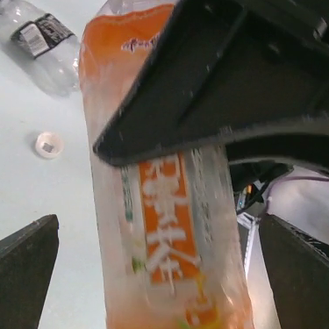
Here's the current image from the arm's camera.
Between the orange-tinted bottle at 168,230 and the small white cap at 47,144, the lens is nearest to the orange-tinted bottle.
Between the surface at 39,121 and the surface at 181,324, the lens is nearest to the surface at 181,324.
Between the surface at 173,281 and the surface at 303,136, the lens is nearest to the surface at 173,281.
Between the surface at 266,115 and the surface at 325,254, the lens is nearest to the surface at 325,254.
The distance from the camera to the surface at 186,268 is 13 centimeters.
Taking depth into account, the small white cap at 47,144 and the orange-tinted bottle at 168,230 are 31 centimeters apart.
